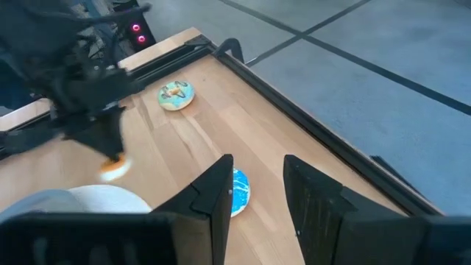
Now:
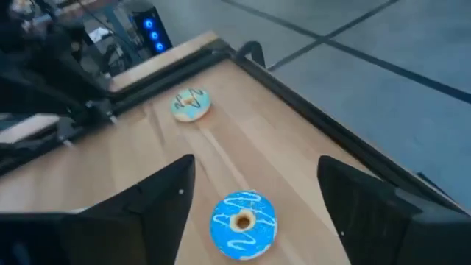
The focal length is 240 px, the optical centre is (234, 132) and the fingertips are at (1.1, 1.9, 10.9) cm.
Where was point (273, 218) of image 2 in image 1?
[247, 185]
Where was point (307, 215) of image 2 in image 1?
[275, 183]
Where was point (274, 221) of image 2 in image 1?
[247, 188]
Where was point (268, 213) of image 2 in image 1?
[243, 182]
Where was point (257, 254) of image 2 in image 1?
[235, 212]
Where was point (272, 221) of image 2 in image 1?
[246, 188]
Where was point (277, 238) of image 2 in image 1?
[250, 201]
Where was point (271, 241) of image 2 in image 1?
[245, 202]
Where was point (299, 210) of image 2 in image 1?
[269, 180]
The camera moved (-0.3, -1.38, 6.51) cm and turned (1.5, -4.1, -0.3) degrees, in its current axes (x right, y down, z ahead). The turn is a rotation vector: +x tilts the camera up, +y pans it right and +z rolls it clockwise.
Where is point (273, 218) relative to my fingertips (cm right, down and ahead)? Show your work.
Same point in image 1: (247, 185)
Lens distortion: small
Without the rotation = (247, 185) rotated by (-1.5, 4.1, 0.3) degrees = (264, 192)
Parallax in y = 192 - 218 = -26 px
Pixels from centre = 192 - 132 = 60 px
Depth = (focal length * move down - pixels from centre * move ahead) / parallax = (240 * (-1.38) - 60 * 6.51) / (-26) = (-331.2 - 390.6) / (-26) = -721.8 / (-26) = 27.8 cm
Right of the camera = (x - centre x) * depth / focal length = (273 - 234) * 27.8 / 240 = 4.5 cm
Down from the camera = (y - centre y) * depth / focal length = (218 - 132) * 27.8 / 240 = 10.0 cm
Offset = (right, down, depth) - fingertips = (4.5, 10.0, 27.8) - (1.1, 1.9, 10.9) = (3.4, 8.1, 16.9) cm
Would closing now pinch that exact spot? no
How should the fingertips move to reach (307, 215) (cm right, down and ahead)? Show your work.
Same point in image 1: (275, 183)
Lens distortion: small
Without the rotation = (275, 183) rotated by (-1.5, 4.1, 0.3) degrees = (293, 191)
Parallax in y = 191 - 215 = -24 px
Pixels from centre = 191 - 132 = 59 px
Depth = (focal length * move down - pixels from centre * move ahead) / parallax = (240 * (-1.38) - 59 * 6.51) / (-24) = (-331.2 - 384.09) / (-24) = -715.29 / (-24) = 29.8 cm
Right of the camera = (x - centre x) * depth / focal length = (307 - 234) * 29.8 / 240 = 9.1 cm
Down from the camera = (y - centre y) * depth / focal length = (215 - 132) * 29.8 / 240 = 10.3 cm
Offset = (right, down, depth) - fingertips = (9.1, 10.3, 29.8) - (1.1, 1.9, 10.9) = (8.0, 8.4, 18.9) cm
Would closing now pinch that exact spot? no
